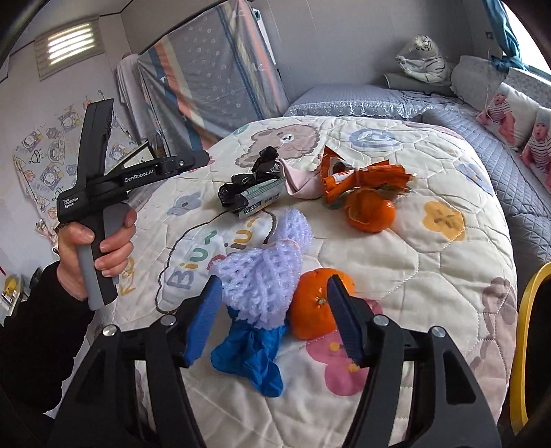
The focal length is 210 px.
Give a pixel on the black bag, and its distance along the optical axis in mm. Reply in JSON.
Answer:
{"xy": [255, 176], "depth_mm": 342}

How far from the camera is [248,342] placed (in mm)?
144

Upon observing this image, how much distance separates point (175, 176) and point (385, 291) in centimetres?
52.7

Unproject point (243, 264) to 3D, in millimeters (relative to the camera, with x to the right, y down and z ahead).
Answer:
(-24, 30, 155)

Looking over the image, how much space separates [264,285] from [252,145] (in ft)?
1.451

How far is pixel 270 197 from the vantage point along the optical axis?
0.275 meters

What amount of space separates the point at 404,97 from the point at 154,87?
255.9 cm

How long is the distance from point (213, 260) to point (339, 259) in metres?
0.149

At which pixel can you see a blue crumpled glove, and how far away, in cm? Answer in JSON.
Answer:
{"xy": [255, 355], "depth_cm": 12.8}

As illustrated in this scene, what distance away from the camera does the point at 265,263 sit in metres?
0.155

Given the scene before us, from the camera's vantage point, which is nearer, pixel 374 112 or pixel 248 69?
pixel 374 112

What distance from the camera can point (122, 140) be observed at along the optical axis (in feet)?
7.042

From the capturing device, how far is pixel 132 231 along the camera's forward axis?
0.643 ft

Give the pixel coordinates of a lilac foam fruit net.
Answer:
[265, 276]

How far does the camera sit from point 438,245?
0.570 feet

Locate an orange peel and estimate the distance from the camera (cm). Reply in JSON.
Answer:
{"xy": [315, 303], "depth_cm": 14.7}

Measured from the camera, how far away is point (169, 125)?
2154 mm

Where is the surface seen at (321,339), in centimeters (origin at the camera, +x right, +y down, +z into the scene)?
(3.7, 9.4, 15.1)

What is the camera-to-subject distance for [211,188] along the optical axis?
1.308 ft

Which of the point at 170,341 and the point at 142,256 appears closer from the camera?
the point at 170,341

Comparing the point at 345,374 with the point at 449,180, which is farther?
the point at 449,180
